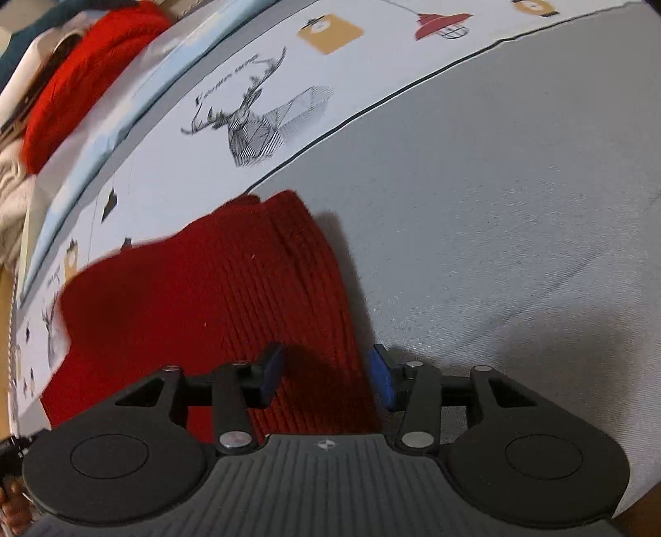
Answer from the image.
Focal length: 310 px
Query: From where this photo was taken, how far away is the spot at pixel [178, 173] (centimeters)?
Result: Roughly 33.6cm.
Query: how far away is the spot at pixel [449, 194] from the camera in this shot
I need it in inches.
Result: Roughly 7.2in.
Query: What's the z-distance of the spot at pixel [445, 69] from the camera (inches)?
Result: Roughly 8.3in.
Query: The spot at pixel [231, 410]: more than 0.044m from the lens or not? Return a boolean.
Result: True
